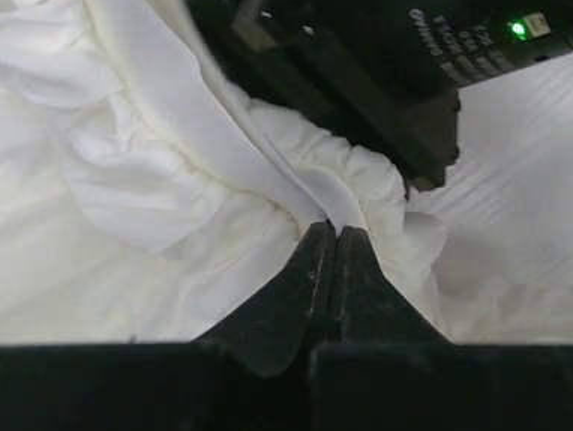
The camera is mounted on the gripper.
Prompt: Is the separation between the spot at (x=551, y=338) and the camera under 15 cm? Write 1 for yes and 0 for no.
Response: 0

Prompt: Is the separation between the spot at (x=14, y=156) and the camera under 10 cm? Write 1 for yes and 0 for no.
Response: 0

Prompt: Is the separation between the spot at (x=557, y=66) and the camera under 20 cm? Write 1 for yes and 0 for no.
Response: 0

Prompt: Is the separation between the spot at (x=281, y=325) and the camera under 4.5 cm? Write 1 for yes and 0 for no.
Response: 0

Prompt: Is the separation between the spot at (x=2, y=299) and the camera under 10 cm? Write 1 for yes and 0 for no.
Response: 0

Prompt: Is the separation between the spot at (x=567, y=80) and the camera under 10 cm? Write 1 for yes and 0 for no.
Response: 0

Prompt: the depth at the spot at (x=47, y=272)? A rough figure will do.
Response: 28 cm.

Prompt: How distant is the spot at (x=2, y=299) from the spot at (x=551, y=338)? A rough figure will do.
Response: 25 cm.

